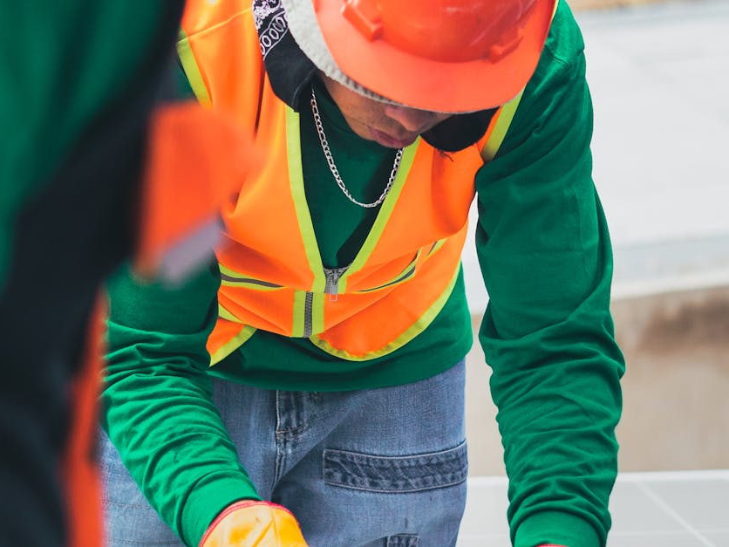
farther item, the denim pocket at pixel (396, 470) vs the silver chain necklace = denim pocket
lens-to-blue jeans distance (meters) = 2.30
